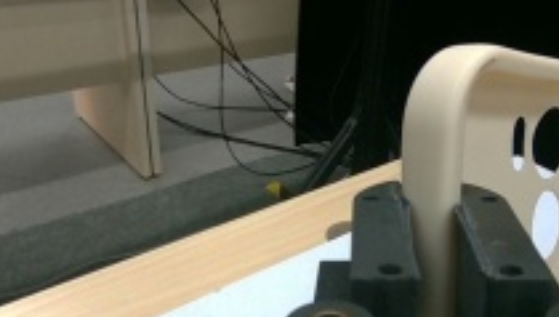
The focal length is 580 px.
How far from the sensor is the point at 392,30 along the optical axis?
145.3 centimetres

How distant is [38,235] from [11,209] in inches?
6.40

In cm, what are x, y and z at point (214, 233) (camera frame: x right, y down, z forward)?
(-5.7, 6.9, 54.5)

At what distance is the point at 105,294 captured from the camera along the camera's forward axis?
1.557 ft

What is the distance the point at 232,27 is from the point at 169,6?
19.9cm

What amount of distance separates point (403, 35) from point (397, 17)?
2.11 inches

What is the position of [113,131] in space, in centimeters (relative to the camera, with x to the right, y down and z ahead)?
(-52.7, -8.3, 200.2)

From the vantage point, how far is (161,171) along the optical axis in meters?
1.928

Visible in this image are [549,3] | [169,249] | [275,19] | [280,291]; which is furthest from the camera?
[275,19]

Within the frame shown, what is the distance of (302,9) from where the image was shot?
1520mm

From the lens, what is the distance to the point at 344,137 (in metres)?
1.608

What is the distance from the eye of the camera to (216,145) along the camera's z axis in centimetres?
209.7

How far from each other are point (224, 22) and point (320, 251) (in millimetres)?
1375

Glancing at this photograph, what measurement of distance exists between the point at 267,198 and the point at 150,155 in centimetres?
38.1

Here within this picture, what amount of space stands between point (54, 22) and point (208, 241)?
120.4 centimetres

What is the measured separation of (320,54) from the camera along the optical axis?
5.218 ft

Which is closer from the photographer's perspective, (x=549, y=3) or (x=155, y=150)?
(x=549, y=3)

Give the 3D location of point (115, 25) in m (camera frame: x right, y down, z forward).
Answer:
(-0.422, -0.349, 1.644)

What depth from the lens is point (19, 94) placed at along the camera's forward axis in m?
1.599

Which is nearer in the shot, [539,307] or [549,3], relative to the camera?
[539,307]

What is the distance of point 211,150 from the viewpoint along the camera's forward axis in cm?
205.8

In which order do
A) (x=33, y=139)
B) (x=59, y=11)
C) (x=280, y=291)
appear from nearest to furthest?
(x=280, y=291)
(x=59, y=11)
(x=33, y=139)

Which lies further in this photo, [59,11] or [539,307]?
[59,11]
